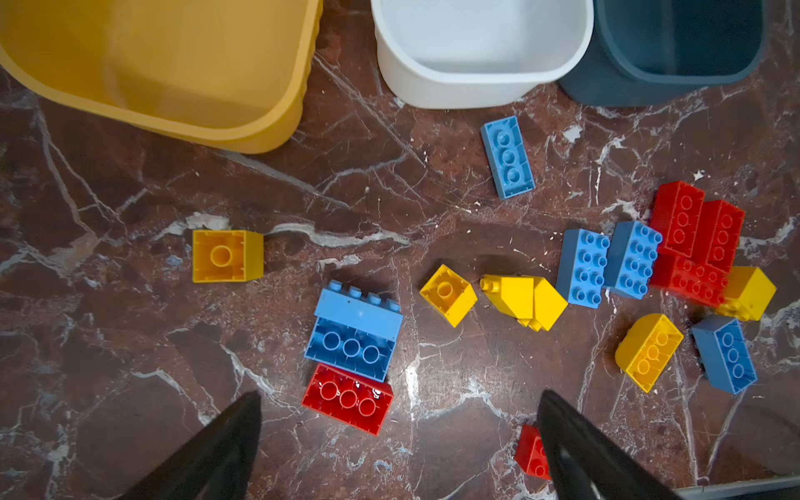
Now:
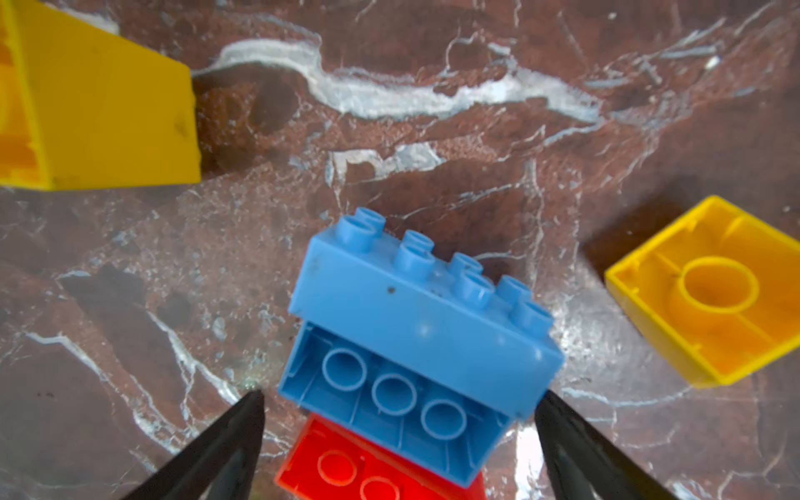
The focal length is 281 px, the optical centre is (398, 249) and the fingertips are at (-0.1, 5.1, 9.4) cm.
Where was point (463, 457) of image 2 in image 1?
[380, 369]
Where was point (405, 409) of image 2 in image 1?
[356, 353]
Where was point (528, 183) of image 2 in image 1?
[391, 265]
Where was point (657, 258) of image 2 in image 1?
[432, 284]
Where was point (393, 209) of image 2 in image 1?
[344, 279]
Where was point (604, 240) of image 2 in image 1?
[420, 282]
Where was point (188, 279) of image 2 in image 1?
[247, 323]
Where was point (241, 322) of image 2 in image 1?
[273, 340]
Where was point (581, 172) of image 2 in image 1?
[407, 260]
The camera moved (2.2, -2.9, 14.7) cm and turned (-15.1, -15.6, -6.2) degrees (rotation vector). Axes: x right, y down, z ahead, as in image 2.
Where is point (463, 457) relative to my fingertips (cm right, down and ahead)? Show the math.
In image 1: (380, 369)
Lens distortion: small
With the camera's turn undone = (380, 369) rotated by (15.1, 15.6, 6.2) degrees = (448, 291)
Parallax in y = 291 - 457 = -166 px
Pixels from centre = 291 - 249 = 42 px
Depth = (focal length * move down - pixels from centre * move ahead) / parallax = (281 * (-2.9) - 42 * 14.7) / (-166) = (-814.9 - 617.4) / (-166) = -1432.3 / (-166) = 8.6 cm
Right of the camera ≈ 2.0 cm
Down from the camera ≈ 6.0 cm
From the fingertips = (right, down, depth) - fingertips = (2.0, 6.0, 8.6) - (-0.1, 5.1, 9.4) = (2.1, 0.9, -0.8) cm
Would closing now pinch that exact spot? maybe
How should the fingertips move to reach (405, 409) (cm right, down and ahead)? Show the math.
In image 1: (356, 353)
Lens distortion: small
With the camera's turn undone = (356, 353) rotated by (15.1, 15.6, 6.2) degrees = (427, 273)
Parallax in y = 273 - 409 = -136 px
Pixels from centre = 273 - 249 = 24 px
Depth = (focal length * move down - pixels from centre * move ahead) / parallax = (281 * (-2.9) - 24 * 14.7) / (-136) = (-814.9 - 352.8) / (-136) = -1167.7 / (-136) = 8.6 cm
Right of the camera ≈ 0.2 cm
Down from the camera ≈ 4.6 cm
From the fingertips = (right, down, depth) - fingertips = (0.2, 4.6, 8.6) - (-0.1, 5.1, 9.4) = (0.3, -0.5, -0.8) cm
Would closing now pinch that exact spot? yes
